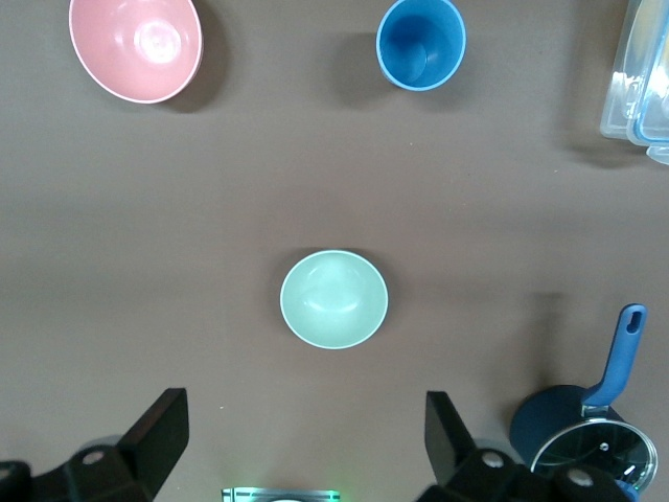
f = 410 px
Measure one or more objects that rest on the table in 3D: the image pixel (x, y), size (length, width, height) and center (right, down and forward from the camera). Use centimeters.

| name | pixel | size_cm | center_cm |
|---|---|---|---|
| mint green bowl | [335, 299] | [13.5, 12.0, 4.8] | [-0.1, 6.3, 54.4] |

